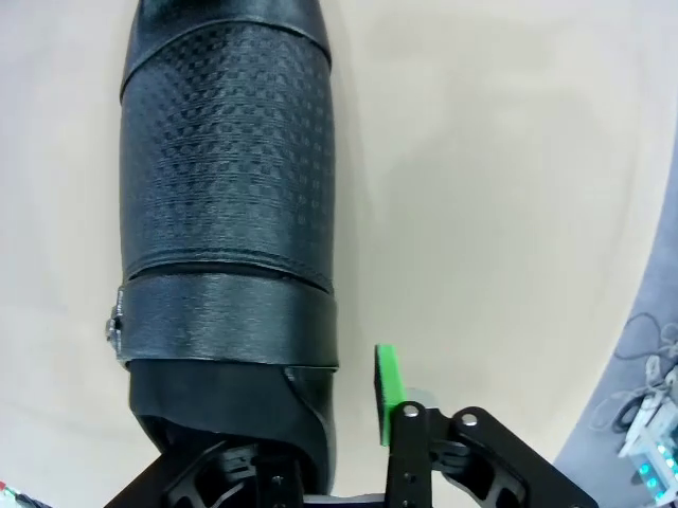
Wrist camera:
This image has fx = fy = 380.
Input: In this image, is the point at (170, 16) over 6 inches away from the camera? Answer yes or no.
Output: no
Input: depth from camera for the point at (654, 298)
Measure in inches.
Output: It's 46.7 inches away.
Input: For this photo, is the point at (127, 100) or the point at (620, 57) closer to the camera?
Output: Should be the point at (127, 100).
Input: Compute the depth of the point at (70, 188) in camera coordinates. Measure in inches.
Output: That's 6.4 inches.
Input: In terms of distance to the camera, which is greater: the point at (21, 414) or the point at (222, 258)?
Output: The point at (21, 414), it's more distant.
